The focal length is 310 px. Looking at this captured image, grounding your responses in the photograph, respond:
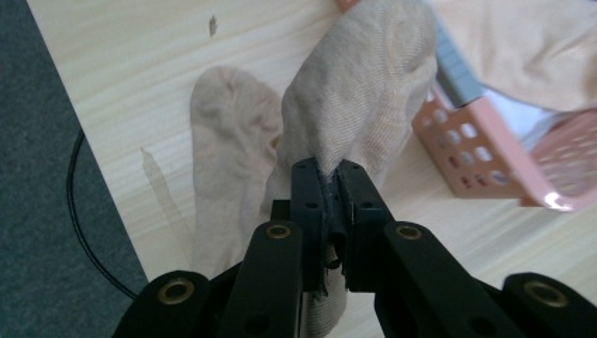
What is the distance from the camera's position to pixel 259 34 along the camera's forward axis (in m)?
0.226

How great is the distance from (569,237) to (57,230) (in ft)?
3.240

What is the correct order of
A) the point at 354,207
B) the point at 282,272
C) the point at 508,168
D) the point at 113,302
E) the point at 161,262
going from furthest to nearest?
the point at 113,302 → the point at 161,262 → the point at 508,168 → the point at 354,207 → the point at 282,272

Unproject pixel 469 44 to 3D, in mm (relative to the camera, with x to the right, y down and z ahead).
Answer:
(115, -84, 204)

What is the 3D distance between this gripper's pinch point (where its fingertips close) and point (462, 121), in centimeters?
10.3

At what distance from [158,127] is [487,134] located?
19.8 centimetres

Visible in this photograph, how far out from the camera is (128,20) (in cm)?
22.0

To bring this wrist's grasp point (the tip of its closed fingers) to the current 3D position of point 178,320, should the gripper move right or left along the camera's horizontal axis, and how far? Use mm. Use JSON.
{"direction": "left", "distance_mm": 30}

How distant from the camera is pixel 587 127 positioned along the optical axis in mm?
223

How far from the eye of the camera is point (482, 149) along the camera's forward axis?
0.540ft

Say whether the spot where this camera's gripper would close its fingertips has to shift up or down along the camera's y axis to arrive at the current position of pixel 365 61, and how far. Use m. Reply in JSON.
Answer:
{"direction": "up", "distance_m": 0.045}

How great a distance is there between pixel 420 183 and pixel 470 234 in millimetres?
50

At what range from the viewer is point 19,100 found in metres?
0.808

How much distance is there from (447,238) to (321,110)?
0.158 meters

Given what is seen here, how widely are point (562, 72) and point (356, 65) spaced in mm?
196

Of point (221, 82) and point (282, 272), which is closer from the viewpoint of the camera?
point (282, 272)

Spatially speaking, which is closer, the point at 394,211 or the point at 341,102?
the point at 341,102

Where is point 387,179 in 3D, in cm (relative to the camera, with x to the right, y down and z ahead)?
(6.3, 0.7, 21.7)

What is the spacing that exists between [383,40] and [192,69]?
0.157 meters

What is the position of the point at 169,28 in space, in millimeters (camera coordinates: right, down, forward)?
(-94, -102, 221)

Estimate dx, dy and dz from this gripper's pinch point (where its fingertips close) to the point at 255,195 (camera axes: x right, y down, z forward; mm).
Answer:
(-39, 10, 95)

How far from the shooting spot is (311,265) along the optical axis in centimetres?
8.0

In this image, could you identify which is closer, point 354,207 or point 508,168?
point 354,207

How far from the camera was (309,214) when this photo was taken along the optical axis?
79mm

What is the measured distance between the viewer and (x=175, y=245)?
201 millimetres

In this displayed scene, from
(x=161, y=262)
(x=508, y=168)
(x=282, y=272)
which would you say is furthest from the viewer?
(x=161, y=262)

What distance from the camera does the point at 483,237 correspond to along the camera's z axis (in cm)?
21.6
